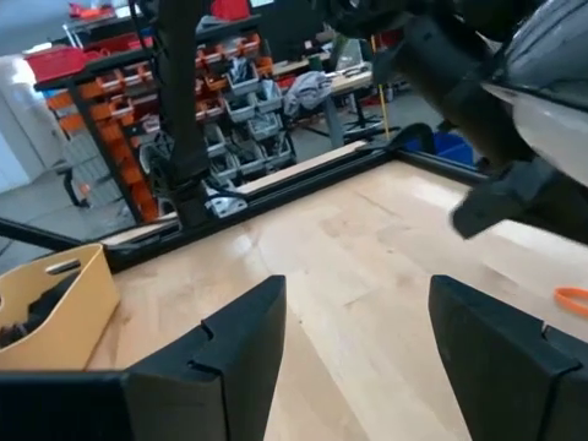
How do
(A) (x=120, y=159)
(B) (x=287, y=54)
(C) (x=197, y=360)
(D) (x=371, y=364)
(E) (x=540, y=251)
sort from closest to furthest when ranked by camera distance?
(C) (x=197, y=360) → (D) (x=371, y=364) → (E) (x=540, y=251) → (A) (x=120, y=159) → (B) (x=287, y=54)

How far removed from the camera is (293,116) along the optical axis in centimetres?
222.0

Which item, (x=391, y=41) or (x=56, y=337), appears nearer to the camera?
(x=391, y=41)

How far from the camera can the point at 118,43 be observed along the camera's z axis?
2.83m

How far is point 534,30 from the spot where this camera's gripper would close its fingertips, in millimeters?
99

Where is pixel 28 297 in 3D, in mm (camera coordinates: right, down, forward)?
(-335, 97, 520)

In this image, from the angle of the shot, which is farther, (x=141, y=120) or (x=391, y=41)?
(x=141, y=120)

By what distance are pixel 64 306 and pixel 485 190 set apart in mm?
393

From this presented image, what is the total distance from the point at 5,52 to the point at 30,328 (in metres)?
5.45

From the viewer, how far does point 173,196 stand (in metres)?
0.62

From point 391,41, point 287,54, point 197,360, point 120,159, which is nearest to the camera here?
point 197,360

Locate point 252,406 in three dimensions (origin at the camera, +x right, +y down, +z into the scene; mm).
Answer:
(-8, 35, 76)

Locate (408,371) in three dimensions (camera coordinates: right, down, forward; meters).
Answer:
(0.088, 0.116, 0.297)

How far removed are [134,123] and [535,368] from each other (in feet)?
8.12

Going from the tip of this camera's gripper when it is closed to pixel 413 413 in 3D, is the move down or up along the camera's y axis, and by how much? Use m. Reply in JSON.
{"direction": "down", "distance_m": 0.113}

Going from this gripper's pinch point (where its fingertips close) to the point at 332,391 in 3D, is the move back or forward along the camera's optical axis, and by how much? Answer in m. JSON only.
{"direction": "forward", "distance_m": 0.195}

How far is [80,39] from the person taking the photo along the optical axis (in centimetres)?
292.8

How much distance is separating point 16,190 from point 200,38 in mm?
4708

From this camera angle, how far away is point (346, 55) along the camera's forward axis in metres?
3.39

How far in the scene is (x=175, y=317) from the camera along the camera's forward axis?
18.13 inches

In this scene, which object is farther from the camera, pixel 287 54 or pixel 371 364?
pixel 287 54

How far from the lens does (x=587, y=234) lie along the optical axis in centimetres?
25.8

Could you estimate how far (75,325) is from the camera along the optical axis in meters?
0.41

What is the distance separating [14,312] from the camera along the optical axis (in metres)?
0.50

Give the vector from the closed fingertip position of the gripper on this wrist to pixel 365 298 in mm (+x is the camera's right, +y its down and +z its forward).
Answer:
(54, 58, 281)

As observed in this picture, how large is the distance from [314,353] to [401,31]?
0.27 m

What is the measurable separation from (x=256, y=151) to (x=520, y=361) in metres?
2.25
